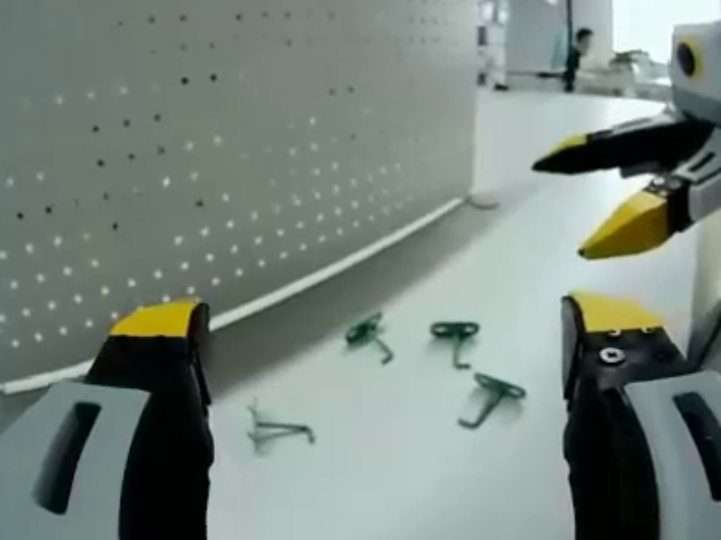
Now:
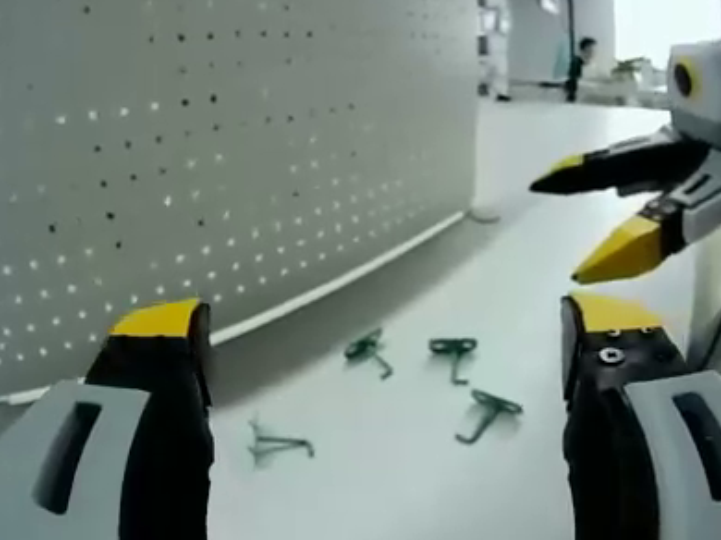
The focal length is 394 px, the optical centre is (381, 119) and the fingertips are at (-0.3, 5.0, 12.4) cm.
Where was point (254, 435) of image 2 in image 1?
[253, 420]
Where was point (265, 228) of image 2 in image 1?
[264, 210]
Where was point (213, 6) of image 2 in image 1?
out of view
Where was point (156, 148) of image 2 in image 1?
[154, 127]
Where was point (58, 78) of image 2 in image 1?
[55, 57]
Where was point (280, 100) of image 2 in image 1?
[279, 81]
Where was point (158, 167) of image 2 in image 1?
[156, 146]
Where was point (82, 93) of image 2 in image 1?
[79, 74]
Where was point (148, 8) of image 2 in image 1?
out of view
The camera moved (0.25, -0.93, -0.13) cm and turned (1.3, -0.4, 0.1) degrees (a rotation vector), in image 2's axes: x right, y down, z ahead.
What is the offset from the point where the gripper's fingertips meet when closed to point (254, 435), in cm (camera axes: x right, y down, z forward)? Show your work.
In image 1: (253, 420)
Lens distortion: too large to triangulate
Depth ≈ 21.0 cm
Right of the camera ≈ -9.4 cm
Down from the camera ≈ 23.2 cm
Offset = (right, down, depth) - fingertips = (-9.4, 23.2, 21.0) - (-0.3, 5.0, 12.4) = (-9.1, 18.2, 8.6) cm
Between the fingers? no
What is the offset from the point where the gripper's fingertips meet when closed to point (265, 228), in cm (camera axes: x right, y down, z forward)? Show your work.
In image 1: (264, 210)
Lens distortion: small
With the camera's turn undone = (264, 210) rotated by (-1.3, 0.4, -0.1) degrees = (267, 219)
Shift in y = 219 - 228 = -9 px, too small to triangulate
Depth ≈ 35.3 cm
Right of the camera ≈ -11.0 cm
Down from the camera ≈ 10.3 cm
Offset = (right, down, depth) - fingertips = (-11.0, 10.3, 35.3) - (-0.3, 5.0, 12.4) = (-10.7, 5.3, 22.9) cm
Between the fingers? no
